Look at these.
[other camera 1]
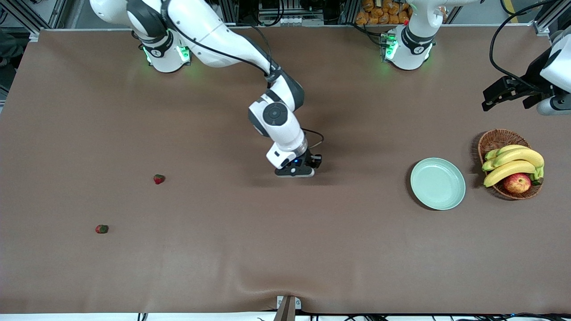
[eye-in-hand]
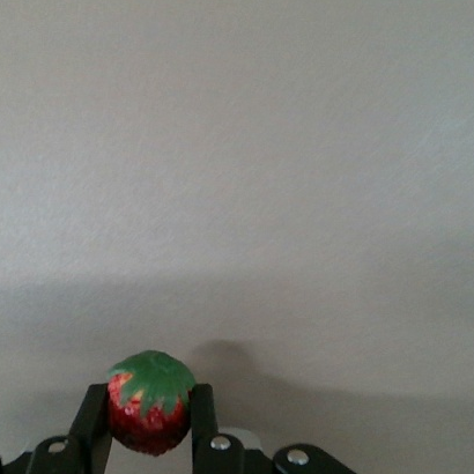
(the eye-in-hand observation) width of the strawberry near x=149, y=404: 26 mm
